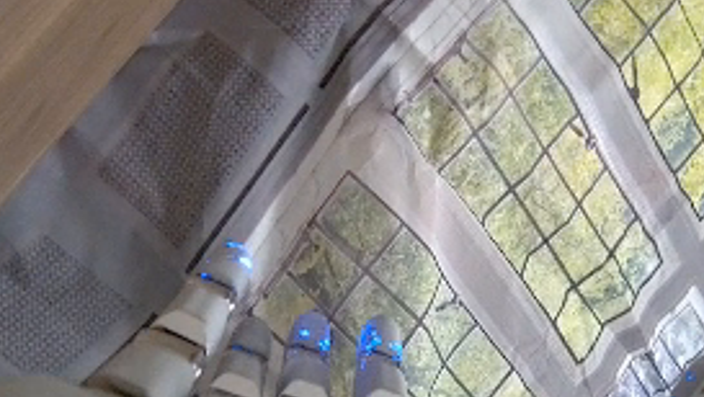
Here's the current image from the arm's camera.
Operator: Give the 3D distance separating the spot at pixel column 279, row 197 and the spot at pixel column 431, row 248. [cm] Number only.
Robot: 15.4
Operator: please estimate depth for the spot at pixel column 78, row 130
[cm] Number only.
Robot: 56.5
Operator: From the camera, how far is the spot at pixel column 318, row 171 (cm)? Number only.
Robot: 56.4
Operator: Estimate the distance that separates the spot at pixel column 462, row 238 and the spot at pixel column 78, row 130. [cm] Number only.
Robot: 37.8
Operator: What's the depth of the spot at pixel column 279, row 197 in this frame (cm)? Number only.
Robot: 56.9
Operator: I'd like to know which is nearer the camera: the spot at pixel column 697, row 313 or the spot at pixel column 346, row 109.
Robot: spot at pixel column 346, row 109
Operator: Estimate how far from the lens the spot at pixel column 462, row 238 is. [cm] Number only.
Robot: 57.4
